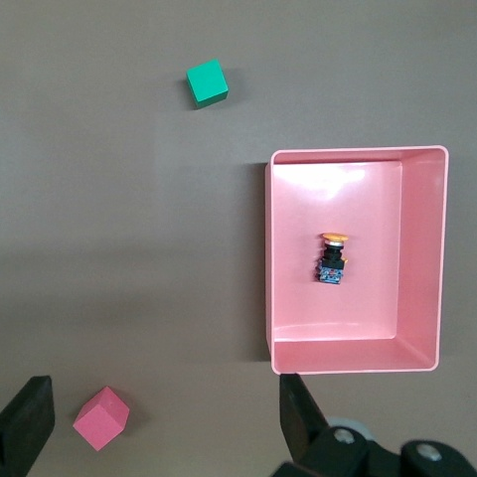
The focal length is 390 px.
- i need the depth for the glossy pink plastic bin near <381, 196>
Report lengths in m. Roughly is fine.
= 0.62
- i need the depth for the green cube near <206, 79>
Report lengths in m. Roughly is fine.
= 0.56
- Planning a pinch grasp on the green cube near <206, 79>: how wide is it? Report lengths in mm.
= 50
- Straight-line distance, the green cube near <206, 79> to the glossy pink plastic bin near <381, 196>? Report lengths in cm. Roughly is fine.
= 33
